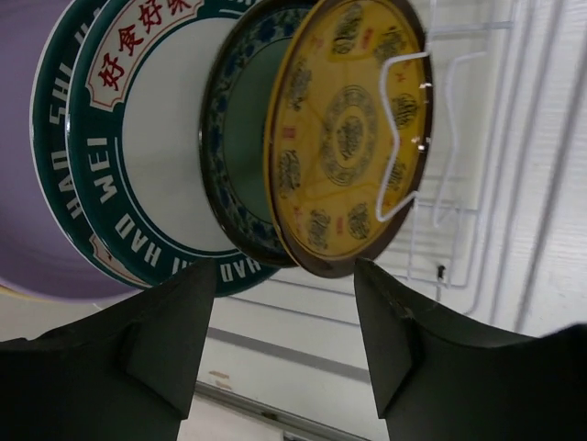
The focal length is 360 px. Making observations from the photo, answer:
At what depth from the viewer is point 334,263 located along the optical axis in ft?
0.68

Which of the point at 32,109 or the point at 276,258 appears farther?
the point at 276,258

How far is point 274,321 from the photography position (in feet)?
1.27

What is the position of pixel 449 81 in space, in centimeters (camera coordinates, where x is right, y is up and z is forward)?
(10.0, 9.4, 23.2)

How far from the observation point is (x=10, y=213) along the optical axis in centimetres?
18.9

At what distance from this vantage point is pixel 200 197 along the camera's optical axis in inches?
7.92

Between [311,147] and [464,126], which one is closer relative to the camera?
[311,147]

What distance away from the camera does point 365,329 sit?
12.6 centimetres

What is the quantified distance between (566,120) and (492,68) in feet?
0.18

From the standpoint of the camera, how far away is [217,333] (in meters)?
0.43

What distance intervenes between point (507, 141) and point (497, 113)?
19mm

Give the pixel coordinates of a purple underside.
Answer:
(36, 184)

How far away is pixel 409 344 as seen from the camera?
0.253 feet

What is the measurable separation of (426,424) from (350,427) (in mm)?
386

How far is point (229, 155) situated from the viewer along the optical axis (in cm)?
18.1

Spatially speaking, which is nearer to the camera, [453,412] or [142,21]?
[453,412]

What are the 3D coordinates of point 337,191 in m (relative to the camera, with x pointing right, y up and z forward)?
(0.024, 0.019, 0.204)

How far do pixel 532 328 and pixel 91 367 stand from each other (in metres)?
0.31
